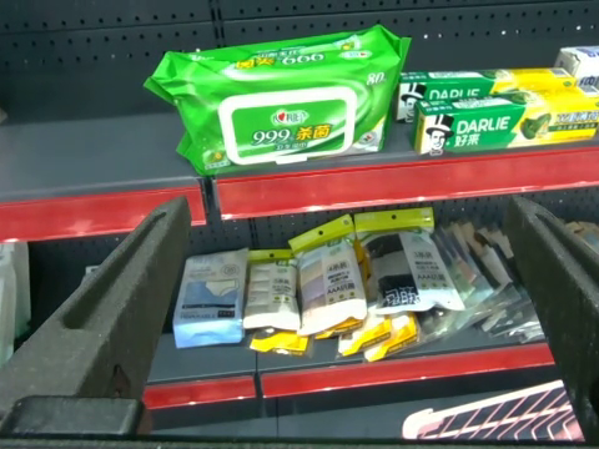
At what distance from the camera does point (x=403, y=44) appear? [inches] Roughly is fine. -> 13 inches
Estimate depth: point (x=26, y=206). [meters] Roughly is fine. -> 0.39 meters
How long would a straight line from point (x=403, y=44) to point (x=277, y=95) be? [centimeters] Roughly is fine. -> 11 centimeters
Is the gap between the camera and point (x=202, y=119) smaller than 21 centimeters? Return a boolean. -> false
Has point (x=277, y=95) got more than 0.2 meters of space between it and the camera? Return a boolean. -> true
